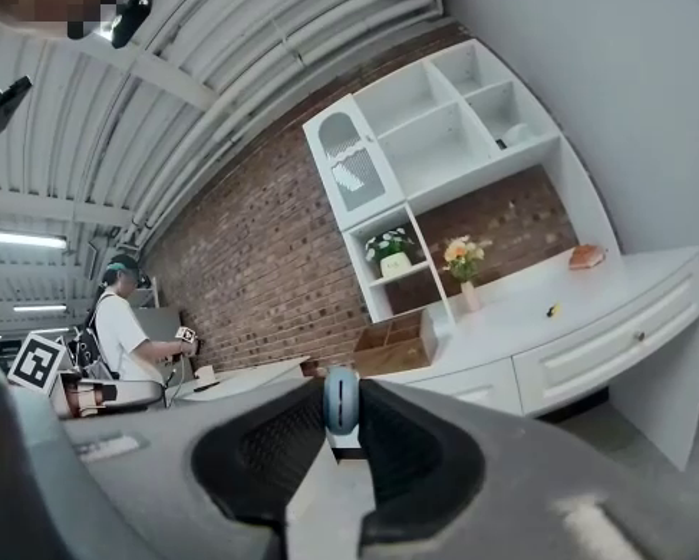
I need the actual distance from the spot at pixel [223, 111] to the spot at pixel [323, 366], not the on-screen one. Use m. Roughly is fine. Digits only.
2.1
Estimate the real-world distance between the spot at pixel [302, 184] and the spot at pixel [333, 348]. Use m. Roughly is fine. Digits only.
1.1
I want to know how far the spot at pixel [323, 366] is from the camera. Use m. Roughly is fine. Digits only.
1.3
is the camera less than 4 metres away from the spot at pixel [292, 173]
yep
